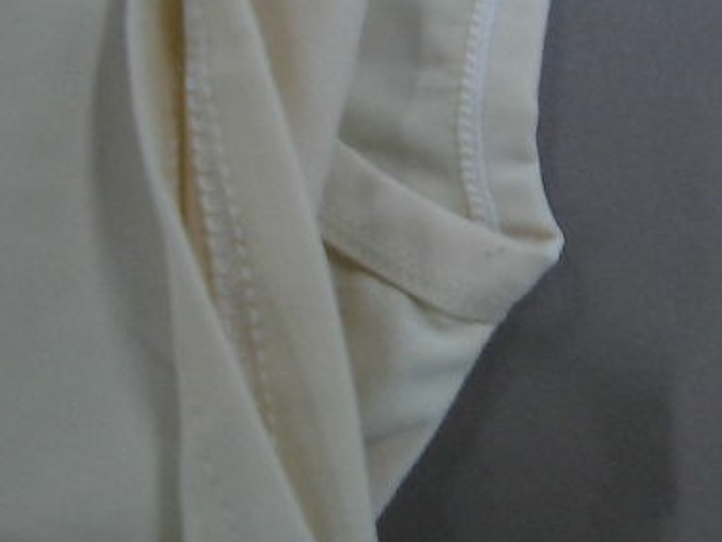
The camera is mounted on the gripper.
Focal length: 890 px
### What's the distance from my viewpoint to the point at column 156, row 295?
0.167 m

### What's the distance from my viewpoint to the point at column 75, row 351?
0.168 m

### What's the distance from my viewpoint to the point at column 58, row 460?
0.166 m

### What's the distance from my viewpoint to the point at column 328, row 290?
0.161 m

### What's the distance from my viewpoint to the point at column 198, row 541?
0.164 m

